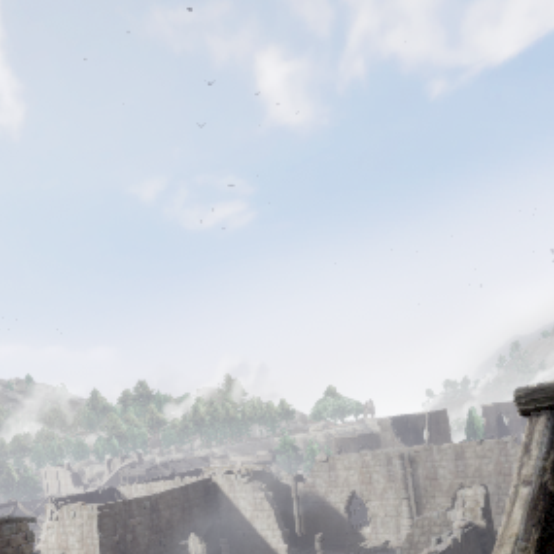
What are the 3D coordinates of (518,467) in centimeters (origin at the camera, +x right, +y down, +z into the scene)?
(298, 241, 745)

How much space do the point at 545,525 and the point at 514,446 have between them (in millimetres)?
35546

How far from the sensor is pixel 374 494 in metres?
43.8

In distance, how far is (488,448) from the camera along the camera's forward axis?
3981 cm

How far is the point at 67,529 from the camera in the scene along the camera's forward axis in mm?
33509

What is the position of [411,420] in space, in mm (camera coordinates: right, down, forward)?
(16958, 18811, 77124)

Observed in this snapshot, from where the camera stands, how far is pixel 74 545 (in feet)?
108

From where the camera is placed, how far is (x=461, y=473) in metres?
40.5

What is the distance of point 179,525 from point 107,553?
623 cm

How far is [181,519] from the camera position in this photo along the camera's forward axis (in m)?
37.3

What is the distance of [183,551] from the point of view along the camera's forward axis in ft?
108

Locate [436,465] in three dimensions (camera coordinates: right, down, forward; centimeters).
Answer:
(1104, 1333, 4158)

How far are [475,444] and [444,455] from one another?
7.58ft

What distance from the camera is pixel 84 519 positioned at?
106ft

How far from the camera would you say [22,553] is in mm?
21778
